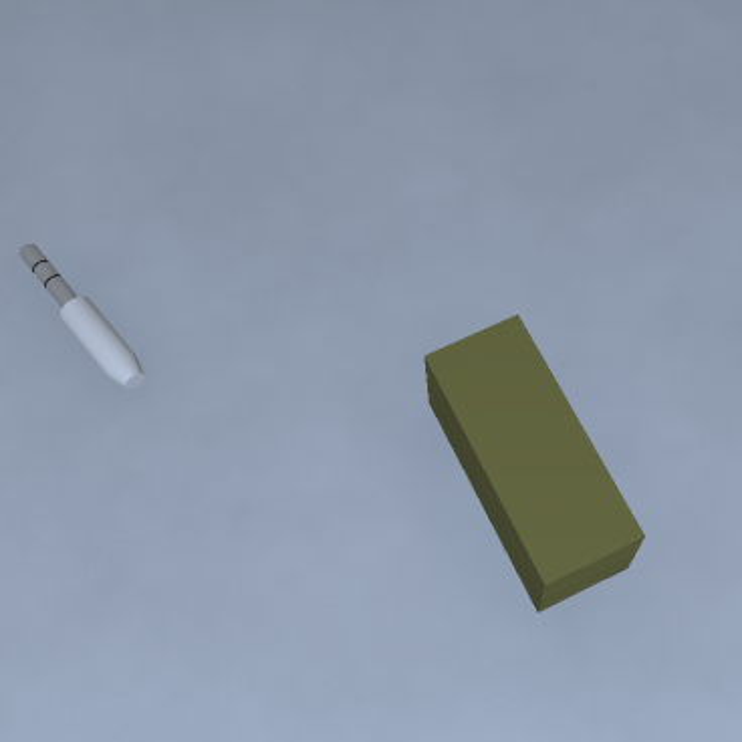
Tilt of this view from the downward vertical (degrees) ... 25
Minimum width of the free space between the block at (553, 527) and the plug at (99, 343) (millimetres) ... 92
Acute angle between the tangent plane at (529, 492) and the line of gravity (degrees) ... 90
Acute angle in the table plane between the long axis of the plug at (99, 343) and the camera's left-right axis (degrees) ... 51
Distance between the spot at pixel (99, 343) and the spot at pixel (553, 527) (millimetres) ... 159
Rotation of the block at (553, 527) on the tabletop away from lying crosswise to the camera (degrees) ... 66
